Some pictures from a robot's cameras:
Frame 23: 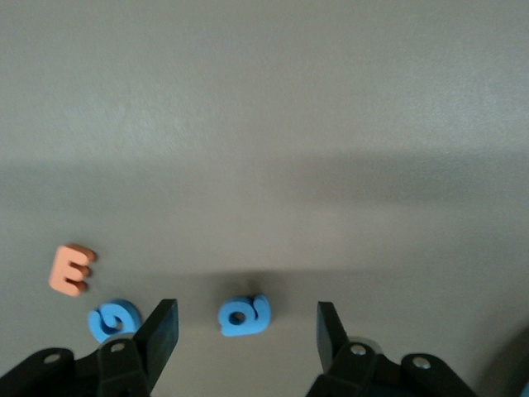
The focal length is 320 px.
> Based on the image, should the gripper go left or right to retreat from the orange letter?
right
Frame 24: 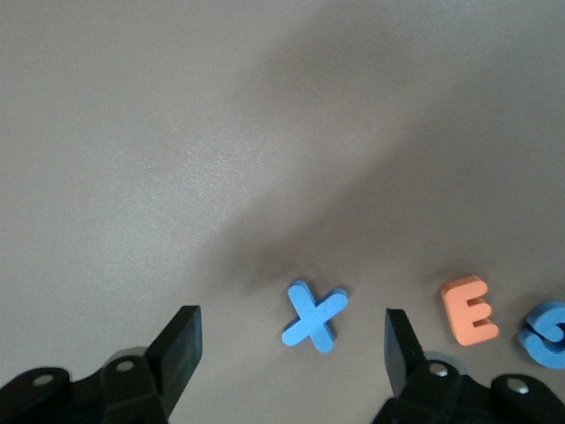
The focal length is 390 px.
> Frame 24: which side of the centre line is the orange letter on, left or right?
right
